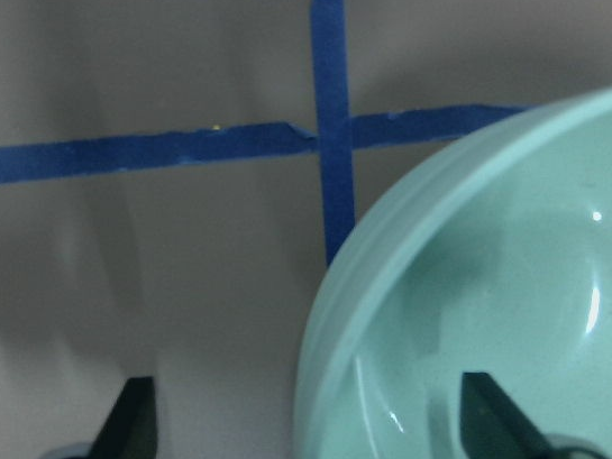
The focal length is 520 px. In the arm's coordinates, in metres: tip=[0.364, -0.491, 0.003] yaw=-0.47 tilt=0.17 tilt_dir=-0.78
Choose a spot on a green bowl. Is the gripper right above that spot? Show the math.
Green bowl: at (482, 266)
Spot straight below the gripper: (295, 366)
Error right in the image ≈ 0.060 m
Error up in the image ≈ 0.033 m
Image right, in the arm's axes = (cos(yaw), sin(yaw)) = (cos(-0.47), sin(-0.47)) = (0.892, -0.453)
Image up, in the arm's axes = (-sin(yaw), cos(yaw)) = (0.453, 0.892)
Move = error right * image right + error up * image up = 0.060 * (0.892, -0.453) + 0.033 * (0.453, 0.892) = (0.068, 0.002) m
Goal = tip + move = (0.364, -0.491) + (0.068, 0.002) = (0.432, -0.489) m
Length of the move = sqrt(0.068^2 + 0.002^2) = 0.068 m
Lined up (within 0.02 m)? 0.068 >= 0.02, so no
